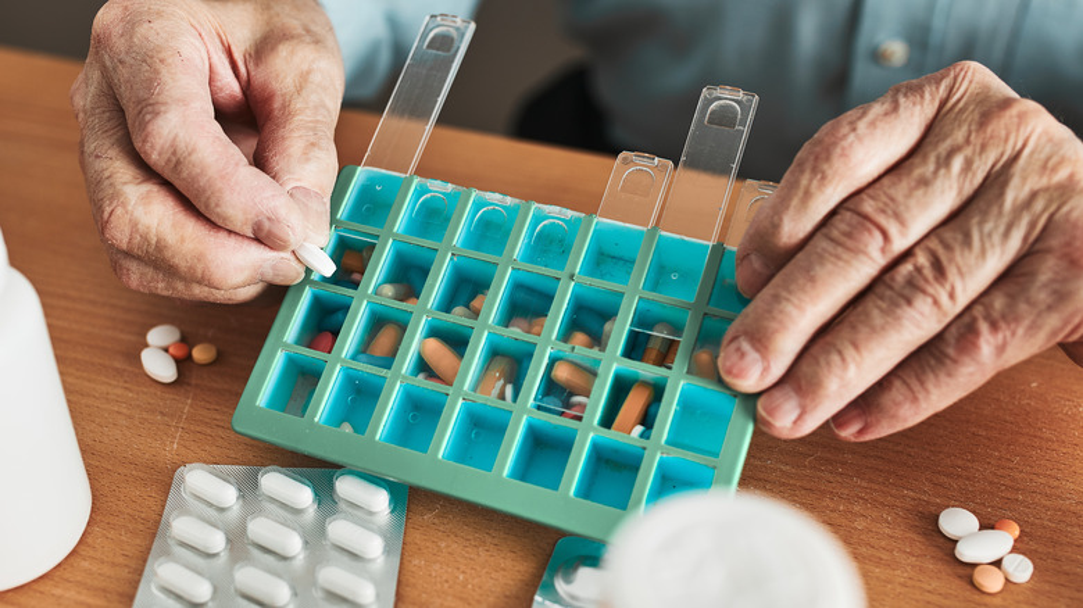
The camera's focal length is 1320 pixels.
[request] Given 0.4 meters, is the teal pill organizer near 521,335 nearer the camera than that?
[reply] no
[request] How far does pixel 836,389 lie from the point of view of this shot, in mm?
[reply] 481
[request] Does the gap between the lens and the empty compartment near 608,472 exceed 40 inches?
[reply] no
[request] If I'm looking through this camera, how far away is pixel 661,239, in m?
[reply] 0.541
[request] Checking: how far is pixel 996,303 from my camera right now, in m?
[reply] 0.481
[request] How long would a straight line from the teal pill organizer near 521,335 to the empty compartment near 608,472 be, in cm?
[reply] 6.3
